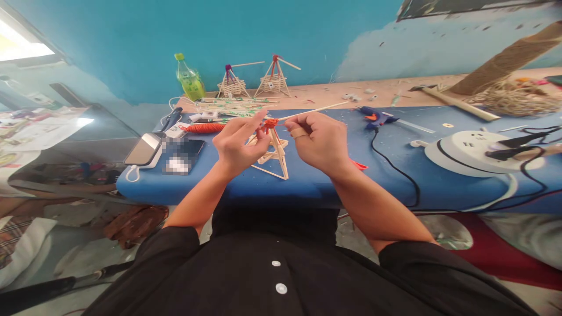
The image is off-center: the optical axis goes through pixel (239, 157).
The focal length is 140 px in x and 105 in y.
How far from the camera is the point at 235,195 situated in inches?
14.29

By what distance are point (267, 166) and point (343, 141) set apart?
0.194m

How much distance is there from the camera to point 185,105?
0.615 metres

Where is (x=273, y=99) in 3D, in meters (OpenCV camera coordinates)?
(0.138, -0.318, 0.579)

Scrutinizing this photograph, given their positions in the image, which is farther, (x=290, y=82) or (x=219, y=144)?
(x=290, y=82)

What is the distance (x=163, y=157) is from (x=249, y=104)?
1.316ft

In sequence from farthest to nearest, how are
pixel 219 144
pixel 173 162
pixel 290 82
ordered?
pixel 290 82 > pixel 173 162 > pixel 219 144

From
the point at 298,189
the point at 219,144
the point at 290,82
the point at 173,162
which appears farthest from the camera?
the point at 290,82

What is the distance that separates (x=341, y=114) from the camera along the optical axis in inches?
18.85

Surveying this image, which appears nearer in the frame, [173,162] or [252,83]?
[173,162]

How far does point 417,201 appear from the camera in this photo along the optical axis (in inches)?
12.60

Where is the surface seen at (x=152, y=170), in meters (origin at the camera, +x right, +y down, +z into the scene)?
(-0.266, 0.050, 0.428)

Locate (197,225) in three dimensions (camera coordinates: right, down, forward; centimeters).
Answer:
(-9.6, 20.2, 31.9)

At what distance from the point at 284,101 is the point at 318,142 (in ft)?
1.502

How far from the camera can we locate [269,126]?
0.808 feet

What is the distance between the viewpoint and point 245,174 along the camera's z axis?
35.7cm

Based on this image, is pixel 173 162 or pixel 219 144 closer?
pixel 219 144

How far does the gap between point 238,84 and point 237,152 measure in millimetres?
506

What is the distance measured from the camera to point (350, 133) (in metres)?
0.414

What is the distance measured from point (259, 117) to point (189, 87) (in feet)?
1.670

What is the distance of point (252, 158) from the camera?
0.786 ft

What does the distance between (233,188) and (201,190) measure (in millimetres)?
95

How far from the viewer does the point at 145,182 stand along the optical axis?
0.397m
